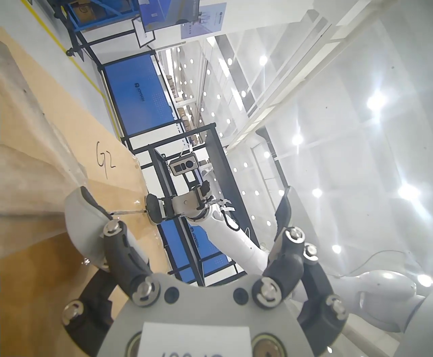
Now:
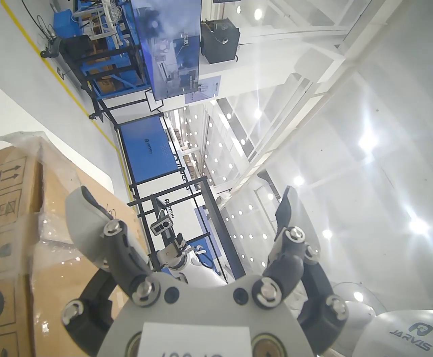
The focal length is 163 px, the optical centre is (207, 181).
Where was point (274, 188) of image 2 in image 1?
[271, 146]
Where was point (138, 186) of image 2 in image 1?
[131, 139]
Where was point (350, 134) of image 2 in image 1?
[360, 91]
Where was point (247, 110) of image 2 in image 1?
[252, 54]
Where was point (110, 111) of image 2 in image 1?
[91, 46]
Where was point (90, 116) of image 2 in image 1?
[67, 52]
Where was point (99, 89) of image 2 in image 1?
[77, 18]
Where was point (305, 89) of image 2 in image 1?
[321, 32]
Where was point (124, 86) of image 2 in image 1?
[107, 13]
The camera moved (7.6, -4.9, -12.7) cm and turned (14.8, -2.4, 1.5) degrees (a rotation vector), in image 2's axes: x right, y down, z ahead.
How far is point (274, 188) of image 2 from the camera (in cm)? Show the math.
Match in image 1: (271, 146)
Lens distortion: small
With the camera's turn undone = (271, 146) rotated by (-14.8, 2.4, -1.5) degrees = (277, 187)
Disparity in x = 277 - 274 = 3 px, too small to triangulate
Depth ≈ 554.4 cm
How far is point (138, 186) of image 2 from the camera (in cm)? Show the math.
Match in image 1: (131, 139)
Lens distortion: small
With the camera's turn undone = (131, 139) rotated by (-14.8, 2.4, -1.5) degrees = (141, 184)
Disparity in x = 141 - 138 = 3 px, too small to triangulate
Depth ≈ 321.7 cm
